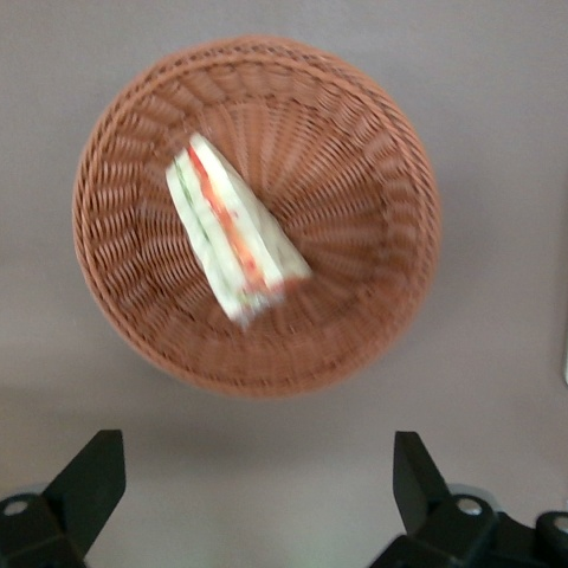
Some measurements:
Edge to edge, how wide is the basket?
Looks like 0.286 metres.
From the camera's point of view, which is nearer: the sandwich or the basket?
The sandwich is the nearer one.
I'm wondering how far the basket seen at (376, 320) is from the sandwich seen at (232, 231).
Somewhere around 0.160 metres.
